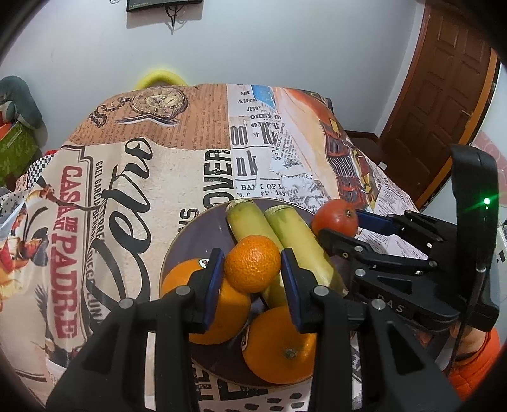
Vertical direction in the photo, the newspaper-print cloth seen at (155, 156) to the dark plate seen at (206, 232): down.
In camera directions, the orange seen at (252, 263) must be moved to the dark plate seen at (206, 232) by 5 cm to the left, 0 cm up and 9 cm forward.
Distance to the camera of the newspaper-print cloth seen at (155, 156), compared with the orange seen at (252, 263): farther.
